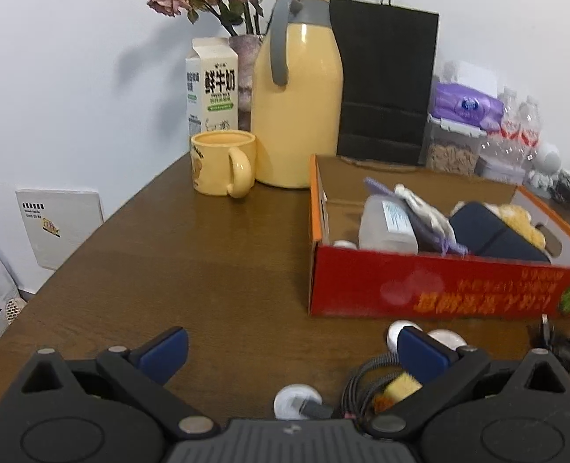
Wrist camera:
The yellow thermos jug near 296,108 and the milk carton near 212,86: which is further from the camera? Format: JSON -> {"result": "milk carton"}
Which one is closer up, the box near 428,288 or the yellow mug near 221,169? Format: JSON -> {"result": "box"}
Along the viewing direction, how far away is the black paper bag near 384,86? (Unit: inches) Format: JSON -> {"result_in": 21.0}
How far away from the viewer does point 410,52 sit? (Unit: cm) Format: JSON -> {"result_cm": 49.3}
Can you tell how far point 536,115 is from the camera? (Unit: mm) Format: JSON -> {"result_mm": 556}
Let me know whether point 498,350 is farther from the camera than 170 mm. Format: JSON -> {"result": true}
